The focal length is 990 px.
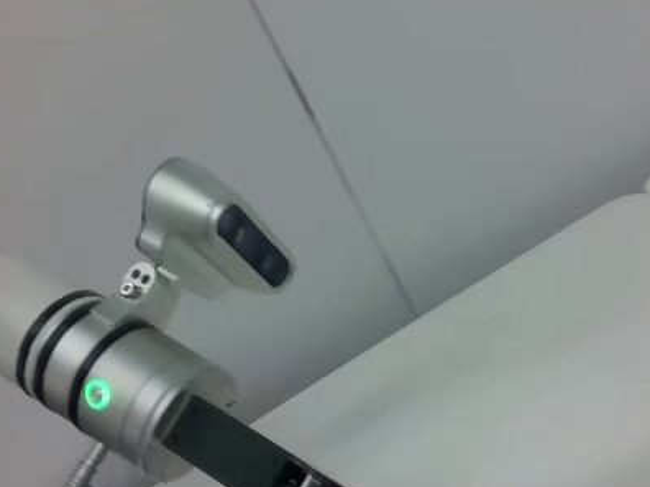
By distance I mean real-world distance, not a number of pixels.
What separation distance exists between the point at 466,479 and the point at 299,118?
400 mm

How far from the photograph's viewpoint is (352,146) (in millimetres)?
910

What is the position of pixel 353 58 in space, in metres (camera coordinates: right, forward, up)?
(0.026, 0.893, 0.165)

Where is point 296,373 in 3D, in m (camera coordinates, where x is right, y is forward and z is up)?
(-0.027, 0.942, -0.124)

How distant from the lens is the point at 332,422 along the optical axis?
78.8 centimetres

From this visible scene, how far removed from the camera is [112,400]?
450mm

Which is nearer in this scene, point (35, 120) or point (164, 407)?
point (164, 407)

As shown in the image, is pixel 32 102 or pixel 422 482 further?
pixel 32 102

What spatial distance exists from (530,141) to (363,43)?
19.2 centimetres

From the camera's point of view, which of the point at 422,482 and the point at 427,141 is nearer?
the point at 422,482

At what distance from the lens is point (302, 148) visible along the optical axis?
89.8 centimetres

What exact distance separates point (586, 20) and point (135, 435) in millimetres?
666

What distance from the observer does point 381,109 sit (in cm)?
91.0

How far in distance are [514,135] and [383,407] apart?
32.6 cm

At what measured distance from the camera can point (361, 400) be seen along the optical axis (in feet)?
2.61

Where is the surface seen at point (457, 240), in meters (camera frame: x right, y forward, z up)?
(0.128, 0.958, 0.003)

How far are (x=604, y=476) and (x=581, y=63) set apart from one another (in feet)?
1.71

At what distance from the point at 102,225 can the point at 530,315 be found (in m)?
0.37

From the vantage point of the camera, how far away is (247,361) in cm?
92.6

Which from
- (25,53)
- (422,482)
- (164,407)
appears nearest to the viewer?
(164,407)

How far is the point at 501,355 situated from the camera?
74.1 centimetres

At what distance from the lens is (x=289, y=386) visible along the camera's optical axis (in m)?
0.94

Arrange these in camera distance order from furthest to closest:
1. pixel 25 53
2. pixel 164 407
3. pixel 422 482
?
pixel 25 53 > pixel 422 482 > pixel 164 407
